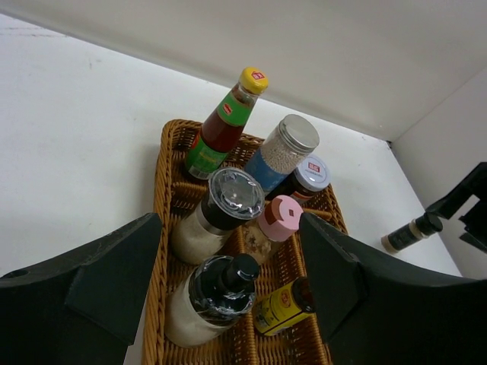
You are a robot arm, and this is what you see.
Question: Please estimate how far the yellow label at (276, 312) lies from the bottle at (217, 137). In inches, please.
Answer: Close to 8.6in.

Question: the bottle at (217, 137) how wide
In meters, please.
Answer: I'd put it at 0.044m.

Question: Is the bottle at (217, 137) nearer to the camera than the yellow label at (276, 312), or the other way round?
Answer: The yellow label, by the look of it.

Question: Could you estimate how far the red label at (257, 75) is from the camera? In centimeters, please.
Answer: It's 33.3cm away.

